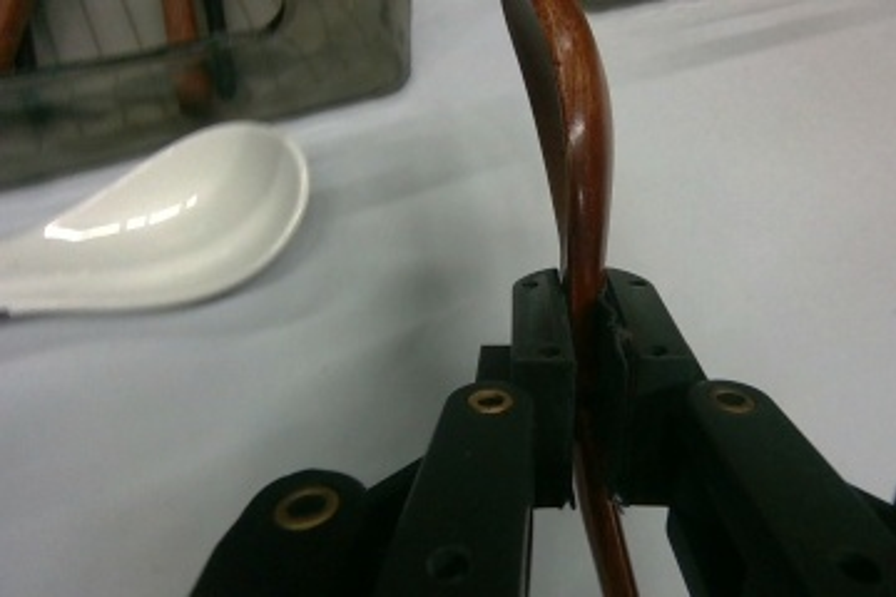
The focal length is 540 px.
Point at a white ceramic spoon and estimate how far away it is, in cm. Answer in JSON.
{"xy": [160, 225], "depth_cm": 12.4}
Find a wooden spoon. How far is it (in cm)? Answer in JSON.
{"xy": [573, 150], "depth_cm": 9.1}
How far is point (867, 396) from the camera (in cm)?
16.0
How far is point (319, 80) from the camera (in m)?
0.149
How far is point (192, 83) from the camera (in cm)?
13.1
